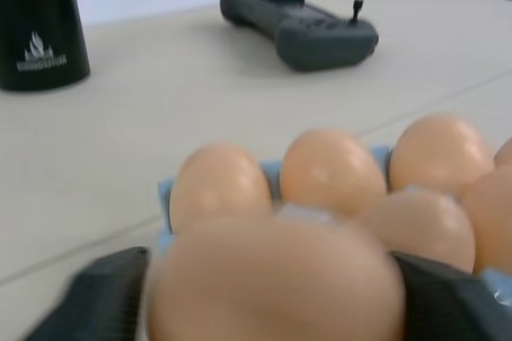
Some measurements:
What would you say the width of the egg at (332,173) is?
Roughly 4 cm
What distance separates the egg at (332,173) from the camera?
Roughly 16 cm
